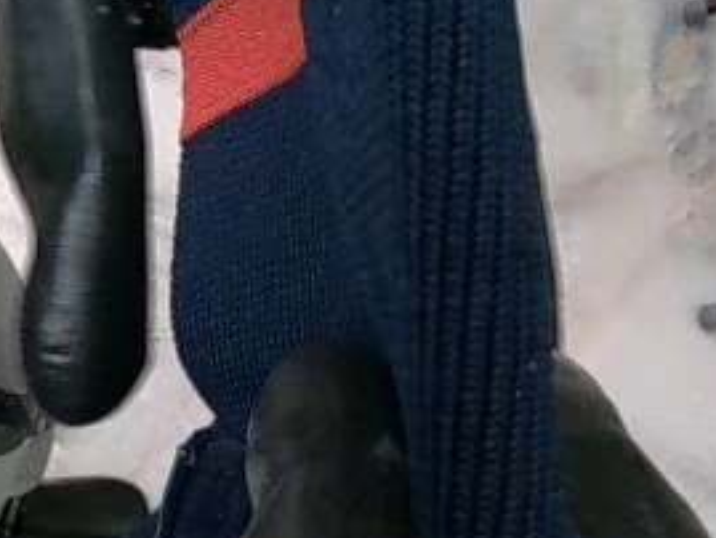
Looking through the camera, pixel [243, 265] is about 12.2 cm away.
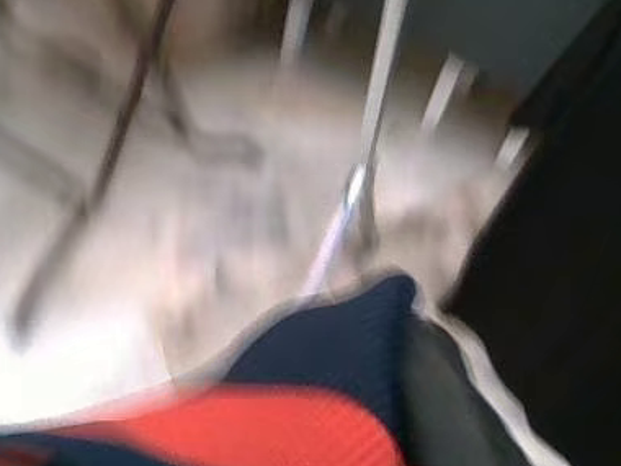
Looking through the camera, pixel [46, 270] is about 93.0 cm away.
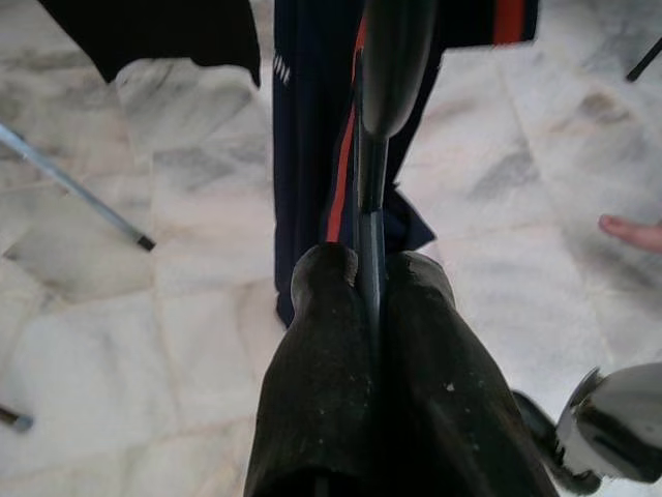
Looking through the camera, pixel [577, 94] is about 103.0 cm away.
